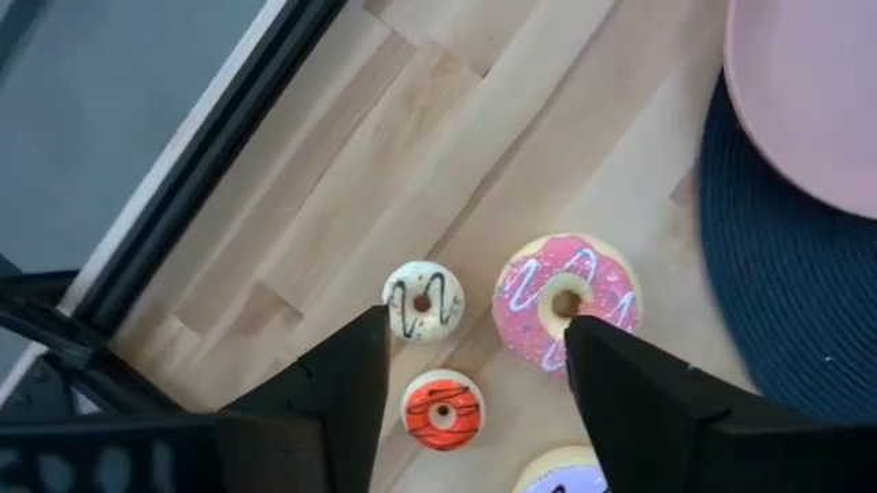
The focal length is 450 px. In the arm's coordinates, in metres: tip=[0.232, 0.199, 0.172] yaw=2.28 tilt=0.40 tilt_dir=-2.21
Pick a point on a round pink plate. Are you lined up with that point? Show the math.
Round pink plate: at (799, 41)
Spot straight below the gripper: (484, 293)
Error right in the image: about 0.173 m
Error up in the image: about 0.140 m
Image right, in the arm's axes = (cos(yaw), sin(yaw)) = (cos(2.28), sin(2.28)) = (-0.651, 0.759)
Image up, in the arm's axes = (-sin(yaw), cos(yaw)) = (-0.759, -0.651)
Move = error right * image right + error up * image up = 0.173 * (-0.651, 0.759) + 0.140 * (-0.759, -0.651) = (-0.219, 0.040) m
New position = tip + move = (0.232, 0.199) + (-0.219, 0.040) = (0.013, 0.239) m
Distance to move = sqrt((-0.219)^2 + 0.040^2) = 0.223 m
Lined up (within 0.02 m)? 0.223 >= 0.02, so no
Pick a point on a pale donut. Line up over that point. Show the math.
Pale donut: at (425, 321)
Spot straight below the gripper: (484, 293)
Error right in the image: about -0.034 m
Error up in the image: about -0.015 m
Image right, in the arm's axes = (cos(yaw), sin(yaw)) = (cos(2.28), sin(2.28)) = (-0.651, 0.759)
Image up, in the arm's axes = (-sin(yaw), cos(yaw)) = (-0.759, -0.651)
Move = error right * image right + error up * image up = -0.034 * (-0.651, 0.759) + (-0.015) * (-0.759, -0.651) = (0.034, -0.016) m
New position = tip + move = (0.232, 0.199) + (0.034, -0.016) = (0.266, 0.183) m
Distance to move = sqrt(0.034^2 + (-0.016)^2) = 0.038 m
Lined up before moving (within 0.02 m)? 0.038 >= 0.02, so no
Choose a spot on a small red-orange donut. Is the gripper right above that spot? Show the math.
Small red-orange donut: at (443, 401)
Spot straight below the gripper: (484, 293)
Error right in the image: about -0.024 m
Error up in the image: about -0.064 m
Image right, in the arm's axes = (cos(yaw), sin(yaw)) = (cos(2.28), sin(2.28)) = (-0.651, 0.759)
Image up, in the arm's axes = (-sin(yaw), cos(yaw)) = (-0.759, -0.651)
Move = error right * image right + error up * image up = -0.024 * (-0.651, 0.759) + (-0.064) * (-0.759, -0.651) = (0.064, 0.023) m
New position = tip + move = (0.232, 0.199) + (0.064, 0.023) = (0.296, 0.222) m
Distance to move = sqrt(0.064^2 + 0.023^2) = 0.068 m
Lined up (within 0.02 m)? 0.068 >= 0.02, so no
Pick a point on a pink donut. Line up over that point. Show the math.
Pink donut: at (567, 271)
Spot straight below the gripper: (484, 293)
Error right in the image: about 0.046 m
Error up in the image: about 0.013 m
Image right, in the arm's axes = (cos(yaw), sin(yaw)) = (cos(2.28), sin(2.28)) = (-0.651, 0.759)
Image up, in the arm's axes = (-sin(yaw), cos(yaw)) = (-0.759, -0.651)
Move = error right * image right + error up * image up = 0.046 * (-0.651, 0.759) + 0.013 * (-0.759, -0.651) = (-0.040, 0.026) m
New position = tip + move = (0.232, 0.199) + (-0.040, 0.026) = (0.192, 0.225) m
Distance to move = sqrt((-0.040)^2 + 0.026^2) = 0.048 m
Lined up before moving (within 0.02 m)? 0.048 >= 0.02, so no
